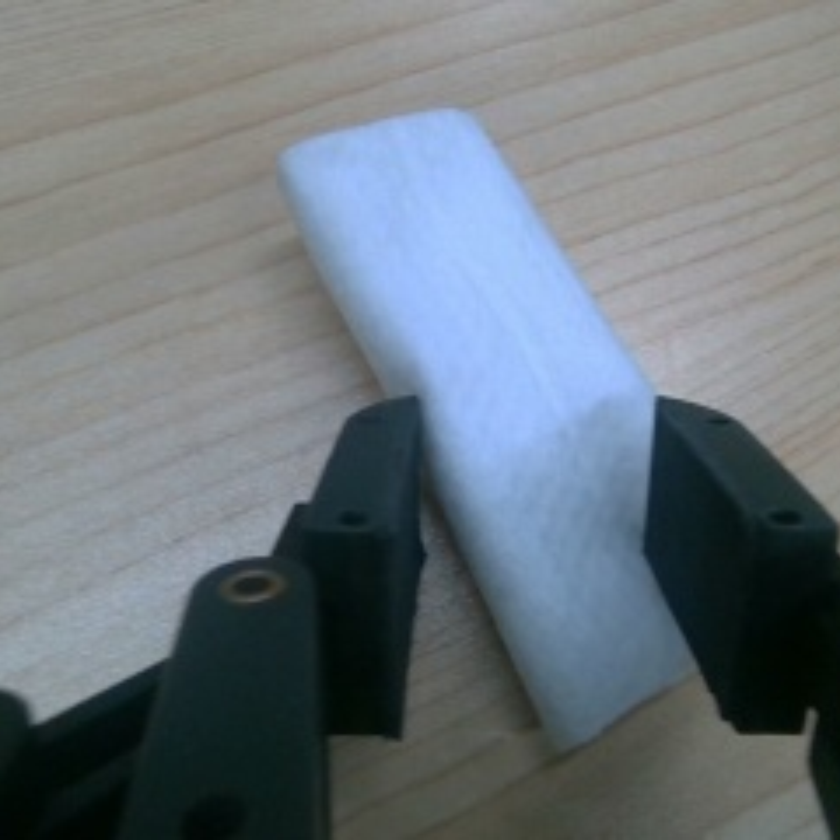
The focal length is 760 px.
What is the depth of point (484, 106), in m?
0.141
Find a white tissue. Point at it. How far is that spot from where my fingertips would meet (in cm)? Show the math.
Where the fingertips would meet: at (523, 470), depth ≈ 11.4 cm
White tissue: at (481, 330), depth ≈ 11.2 cm
Forward = object depth − fingertip depth = 11.2 − 11.4 = -0.2 cm
Right of the fingertips ≈ -0.6 cm
Down from the fingertips ≈ -2.1 cm
Total distance = √(forward² + right² + down²) = √((-0.2)² + (-0.6)² + (-2.1)²) = 2.2 cm
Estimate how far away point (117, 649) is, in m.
0.103
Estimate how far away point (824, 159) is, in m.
0.147
